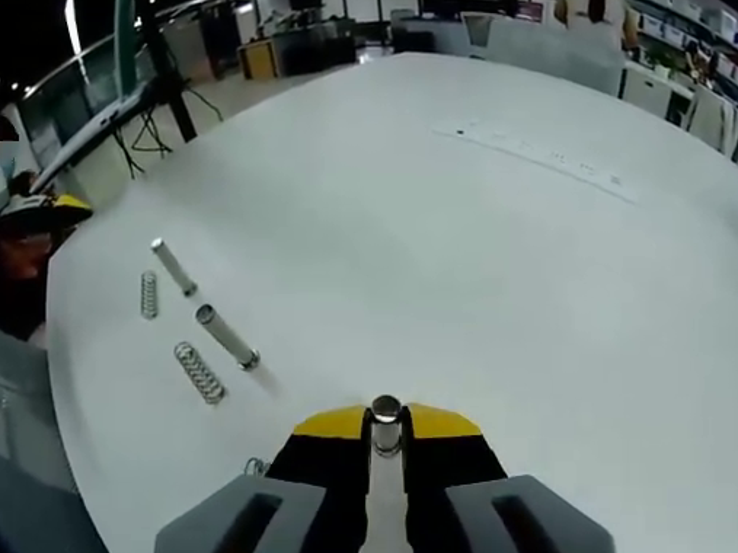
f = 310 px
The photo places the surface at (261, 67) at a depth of 384.9 cm.
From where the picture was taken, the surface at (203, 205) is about 33.5 cm away.
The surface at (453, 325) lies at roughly 19.2 cm from the camera.
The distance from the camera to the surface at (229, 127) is 53.4 cm.
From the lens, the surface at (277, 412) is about 16.6 cm away.
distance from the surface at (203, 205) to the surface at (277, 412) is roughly 28.1 cm
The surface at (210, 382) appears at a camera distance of 18.0 cm.
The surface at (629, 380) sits 14.0 cm from the camera.
